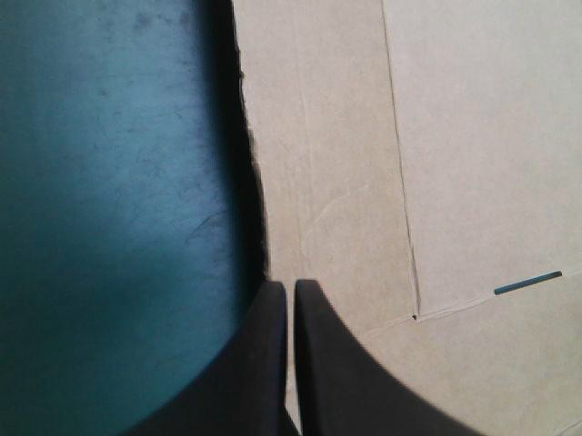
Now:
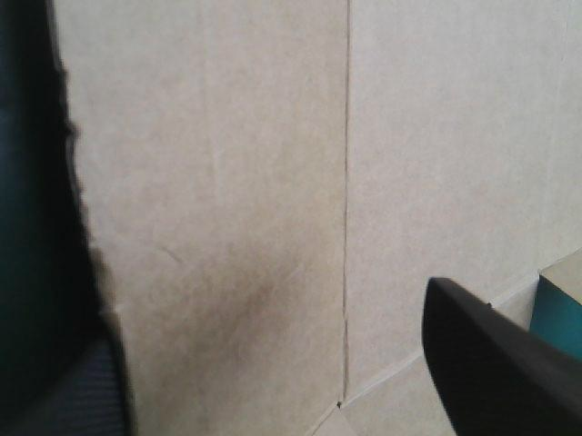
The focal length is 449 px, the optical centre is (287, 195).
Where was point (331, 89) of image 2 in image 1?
[379, 83]
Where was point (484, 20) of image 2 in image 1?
[499, 42]
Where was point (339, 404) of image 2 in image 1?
[415, 317]
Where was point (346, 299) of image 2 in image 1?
[409, 231]
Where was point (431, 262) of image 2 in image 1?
[486, 219]
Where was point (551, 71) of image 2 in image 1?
[581, 78]
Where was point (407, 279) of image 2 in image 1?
[464, 228]
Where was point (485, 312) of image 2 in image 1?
on the gripper
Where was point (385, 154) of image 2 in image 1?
[427, 129]
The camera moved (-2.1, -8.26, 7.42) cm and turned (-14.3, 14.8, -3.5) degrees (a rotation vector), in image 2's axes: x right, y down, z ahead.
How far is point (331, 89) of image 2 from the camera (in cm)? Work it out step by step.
Match in image 1: (379, 83)
Lens distortion: small
Corrected for the turn = (379, 83) rotated by (14.3, -14.8, 3.5) degrees = (275, -40)
Shift in y = -40 − 89 = -129 px
Pixels from centre = -40 − 195 = -235 px
Depth = (focal length × move down − pixels from centre × move ahead) ÷ shift = (449 × (-8.26) − (-235) × 7.42) ÷ (-129) = (-3708.74 − (-1743.7)) ÷ (-129) = -1965.04 ÷ (-129) = 15.2 cm
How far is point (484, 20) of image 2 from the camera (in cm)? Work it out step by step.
Match in image 1: (499, 42)
Lens distortion: small
Corrected for the turn = (499, 42) rotated by (14.3, -14.8, 3.5) degrees = (398, -66)
Shift in x = 398 − 484 = -86 px
Pixels from centre = 398 − 287 = 111 px
Depth = (focal length × move right − pixels from centre × move ahead) ÷ shift = (449 × (-2.1) − 111 × 7.42) ÷ (-86) = (-942.9 − 823.62) ÷ (-86) = -1766.52 ÷ (-86) = 20.5 cm
